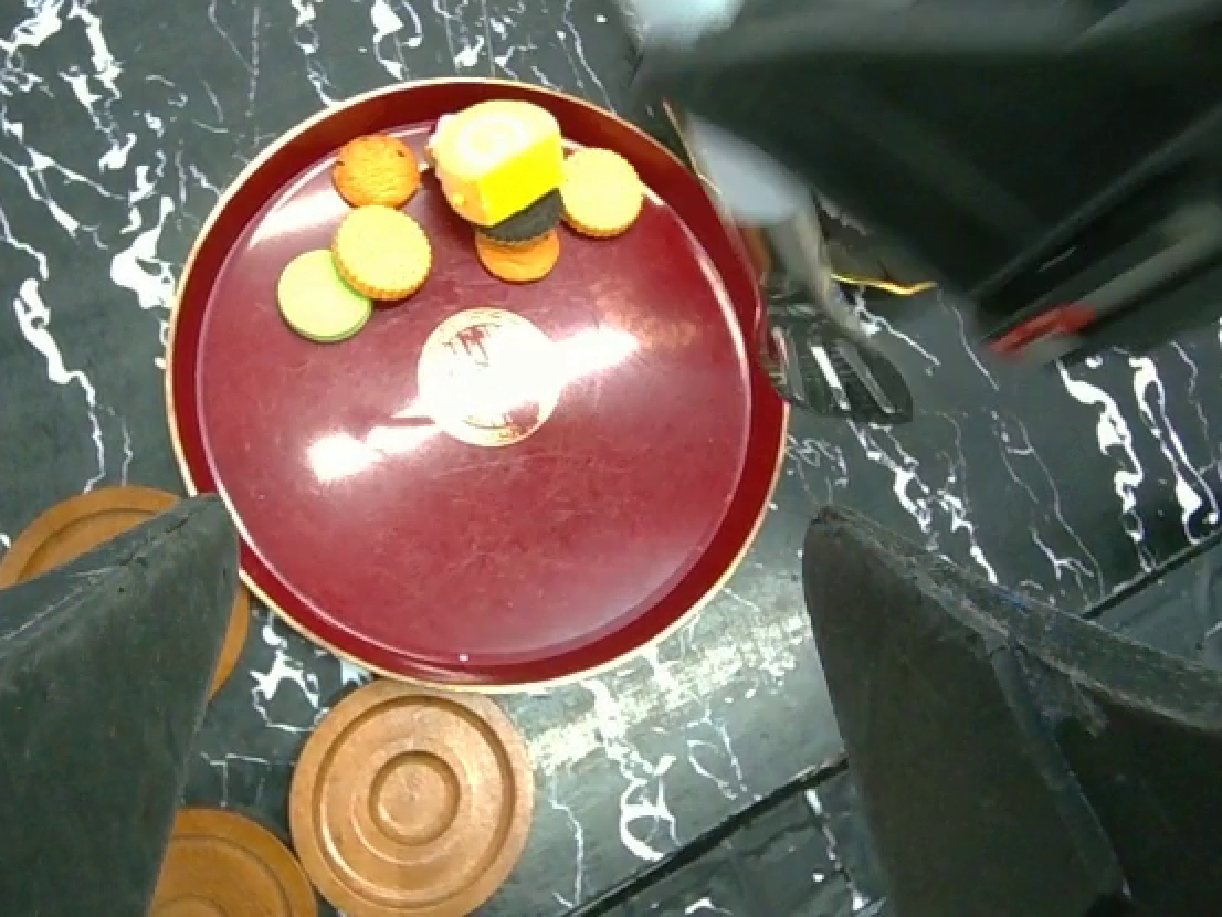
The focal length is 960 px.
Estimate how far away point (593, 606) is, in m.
0.47
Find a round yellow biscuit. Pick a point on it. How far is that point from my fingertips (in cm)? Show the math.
Where the fingertips would meet: pixel (515, 510), depth ≈ 14.9 cm
Round yellow biscuit: pixel (381, 244), depth ≈ 46.4 cm
Forward = object depth − fingertip depth = 46.4 − 14.9 = 31.5 cm
Right of the fingertips ≈ -7.0 cm
Down from the fingertips ≈ -9.1 cm
Straight-line distance = √(forward² + right² + down²) = √(31.5² + (-7.0)² + (-9.1)²) = 33.5 cm
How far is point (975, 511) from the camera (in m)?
0.53
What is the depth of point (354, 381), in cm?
46.5
